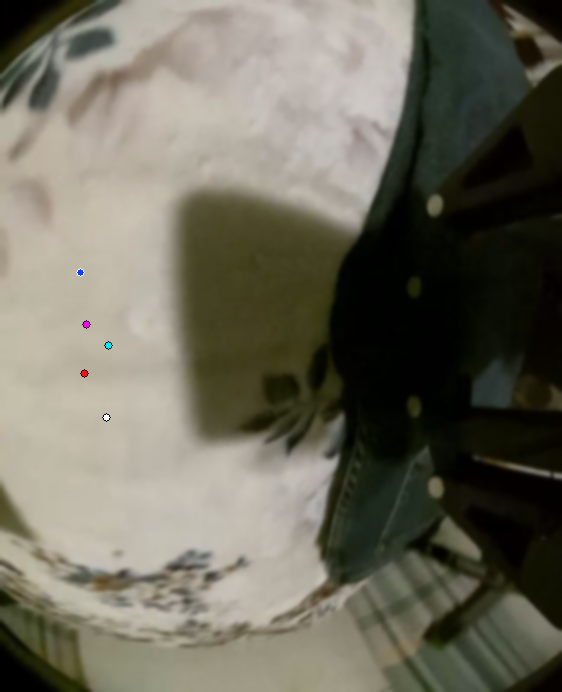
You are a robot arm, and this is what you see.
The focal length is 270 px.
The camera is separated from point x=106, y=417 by 8 cm.
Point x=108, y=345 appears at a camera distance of 7 cm.
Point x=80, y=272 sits 6 cm from the camera.
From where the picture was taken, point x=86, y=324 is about 6 cm away.
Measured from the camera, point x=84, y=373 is 7 cm away.
